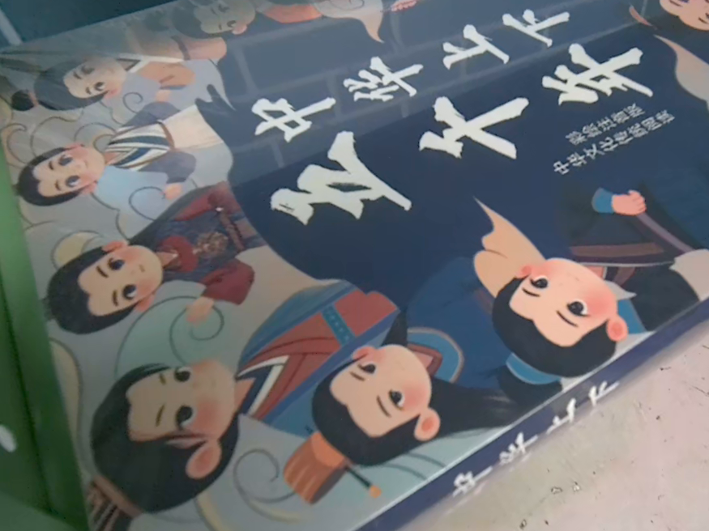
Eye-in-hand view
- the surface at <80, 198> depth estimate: 16.2 centimeters
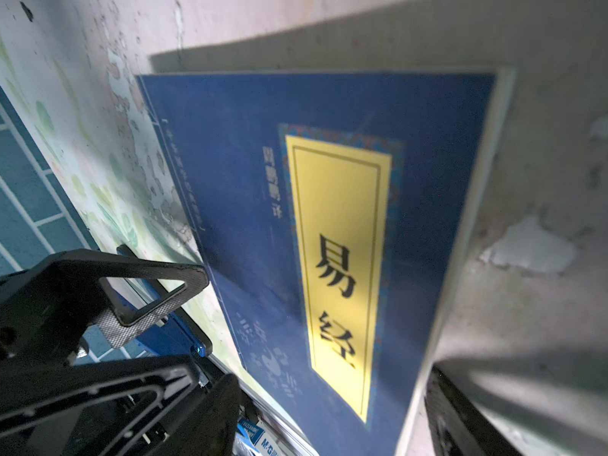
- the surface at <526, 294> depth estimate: 5.6 centimeters
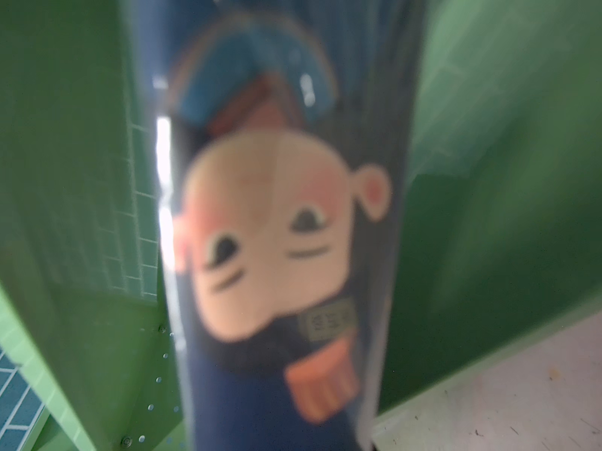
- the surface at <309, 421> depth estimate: 5.5 centimeters
